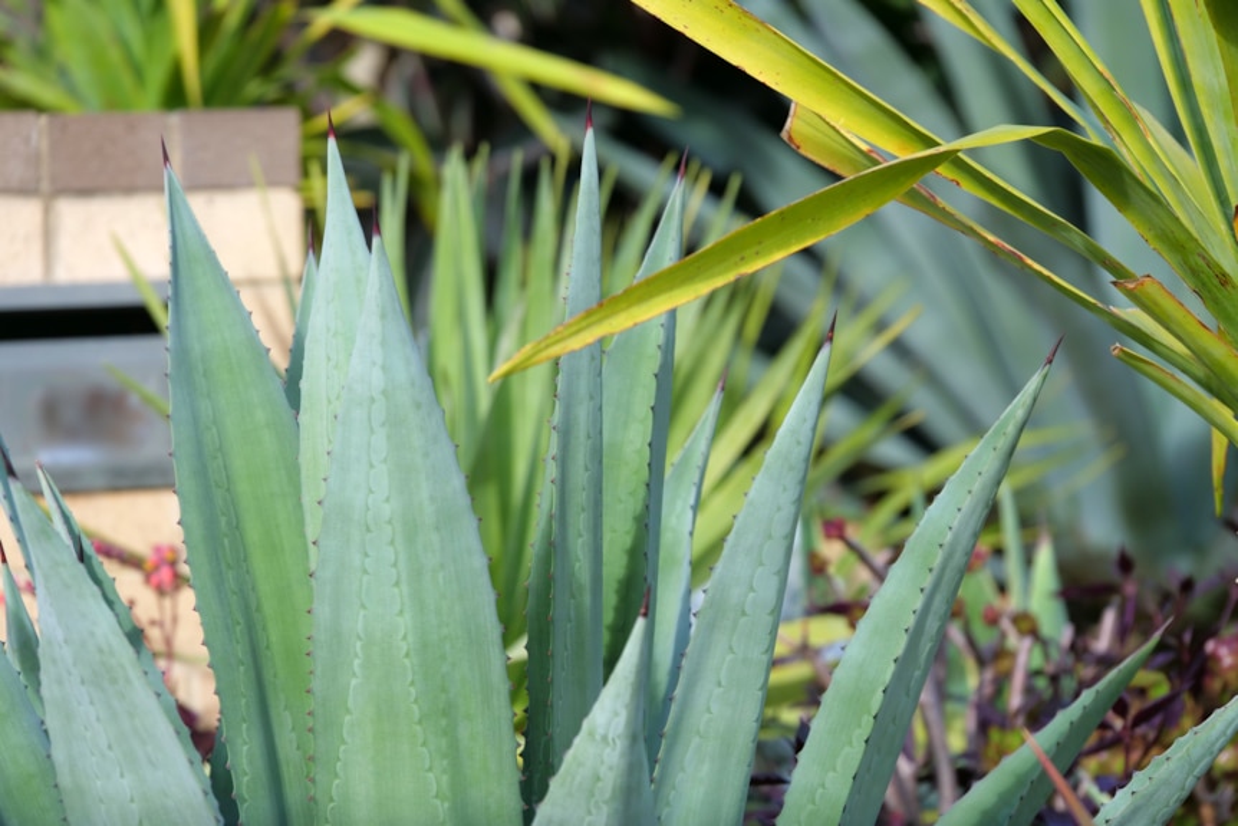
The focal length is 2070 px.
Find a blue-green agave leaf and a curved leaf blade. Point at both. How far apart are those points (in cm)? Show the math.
Blue-green agave leaf: pixel (570, 525), depth ≈ 145.5 cm
Curved leaf blade: pixel (731, 256), depth ≈ 133.5 cm
Offset in the image plane ≈ 20.9 cm
Depth offset = 145.5 - 133.5 = 12.0 cm
Straight-line distance = √(offset in the image plane² + depth offset²) = √(20.9² + 12.0²) = 24.1 cm
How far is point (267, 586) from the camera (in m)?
1.480
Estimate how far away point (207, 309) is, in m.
1.470
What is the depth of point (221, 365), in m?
1.472
